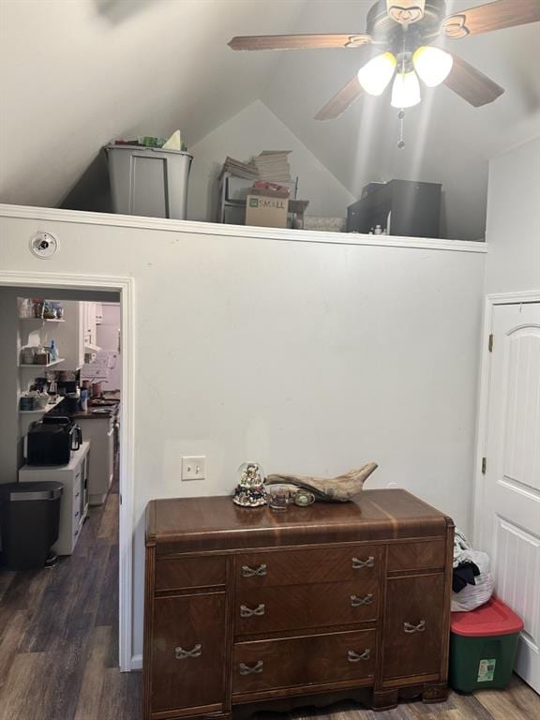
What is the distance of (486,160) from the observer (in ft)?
9.28

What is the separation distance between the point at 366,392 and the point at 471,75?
1.60 metres

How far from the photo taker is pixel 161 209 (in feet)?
8.57

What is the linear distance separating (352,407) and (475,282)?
1002 mm

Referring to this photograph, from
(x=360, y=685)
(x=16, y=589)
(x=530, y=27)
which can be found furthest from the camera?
(x=16, y=589)

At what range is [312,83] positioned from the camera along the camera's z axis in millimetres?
3057

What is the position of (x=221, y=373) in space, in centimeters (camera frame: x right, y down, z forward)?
(-25, 7, 264)

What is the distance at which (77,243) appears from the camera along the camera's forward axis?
2434mm

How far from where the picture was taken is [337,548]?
7.57 ft

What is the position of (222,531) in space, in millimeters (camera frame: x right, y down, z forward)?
(-201, 727, 2205)

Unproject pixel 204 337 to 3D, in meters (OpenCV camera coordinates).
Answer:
(-0.33, -0.11, 2.61)

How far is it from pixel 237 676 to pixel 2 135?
7.64ft

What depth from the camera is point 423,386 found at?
2891 mm

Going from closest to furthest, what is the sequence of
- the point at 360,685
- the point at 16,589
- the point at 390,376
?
the point at 360,685 < the point at 390,376 < the point at 16,589

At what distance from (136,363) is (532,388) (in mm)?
1951

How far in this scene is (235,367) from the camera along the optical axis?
265 cm

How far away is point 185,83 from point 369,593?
263 centimetres

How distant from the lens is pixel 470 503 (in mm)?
2975

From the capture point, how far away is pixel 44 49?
1557 millimetres

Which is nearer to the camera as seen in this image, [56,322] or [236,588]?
[236,588]

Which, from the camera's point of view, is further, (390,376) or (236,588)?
(390,376)

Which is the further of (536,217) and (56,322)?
(56,322)

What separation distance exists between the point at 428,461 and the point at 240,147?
2335mm
